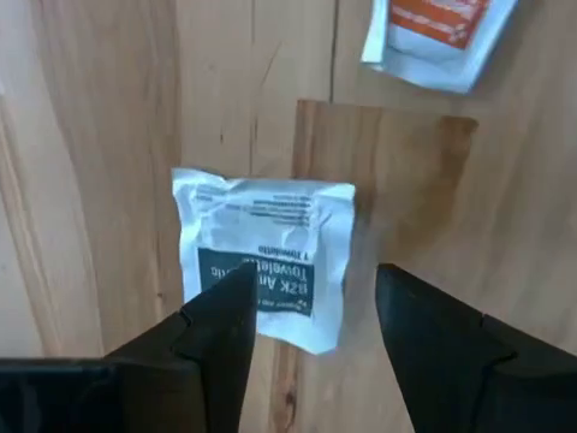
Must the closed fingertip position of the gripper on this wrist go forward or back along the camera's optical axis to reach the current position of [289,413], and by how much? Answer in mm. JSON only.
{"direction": "forward", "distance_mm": 32}

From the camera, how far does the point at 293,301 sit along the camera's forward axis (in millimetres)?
115

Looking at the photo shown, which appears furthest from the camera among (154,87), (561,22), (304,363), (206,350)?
(304,363)

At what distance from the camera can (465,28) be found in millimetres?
85

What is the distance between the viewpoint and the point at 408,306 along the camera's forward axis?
0.273 ft

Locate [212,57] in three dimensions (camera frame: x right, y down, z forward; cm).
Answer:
(-1.9, -4.0, 9.8)

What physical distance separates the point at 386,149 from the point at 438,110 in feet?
0.049

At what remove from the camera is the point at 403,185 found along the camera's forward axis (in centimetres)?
10.3

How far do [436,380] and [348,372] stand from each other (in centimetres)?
6.2

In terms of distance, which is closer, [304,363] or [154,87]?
[154,87]

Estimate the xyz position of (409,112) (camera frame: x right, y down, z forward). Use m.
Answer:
(0.029, -0.025, 0.095)

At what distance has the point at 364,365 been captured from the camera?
127 mm

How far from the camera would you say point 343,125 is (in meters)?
0.099

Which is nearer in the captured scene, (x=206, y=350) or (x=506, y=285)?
(x=206, y=350)

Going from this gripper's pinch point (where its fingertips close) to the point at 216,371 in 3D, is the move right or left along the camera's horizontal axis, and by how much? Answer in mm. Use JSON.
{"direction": "left", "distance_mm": 20}

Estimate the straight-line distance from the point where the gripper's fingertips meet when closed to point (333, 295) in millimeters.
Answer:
6

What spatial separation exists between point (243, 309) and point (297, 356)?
2.08 inches

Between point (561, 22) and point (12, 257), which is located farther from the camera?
point (12, 257)

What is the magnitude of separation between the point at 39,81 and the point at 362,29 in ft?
0.295

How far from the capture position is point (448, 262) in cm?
10.9

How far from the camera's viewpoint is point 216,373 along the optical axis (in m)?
0.068

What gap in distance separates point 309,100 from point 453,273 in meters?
0.062

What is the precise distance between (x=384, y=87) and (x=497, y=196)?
1.58 inches

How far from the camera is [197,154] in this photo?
4.29 inches

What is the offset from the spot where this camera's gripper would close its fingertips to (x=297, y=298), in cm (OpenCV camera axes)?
(-0.5, 0.4, 0.5)

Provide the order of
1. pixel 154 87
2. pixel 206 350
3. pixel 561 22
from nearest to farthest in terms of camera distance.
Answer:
pixel 206 350
pixel 561 22
pixel 154 87

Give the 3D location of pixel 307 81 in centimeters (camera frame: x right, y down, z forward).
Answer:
(0.5, -3.3, 9.6)
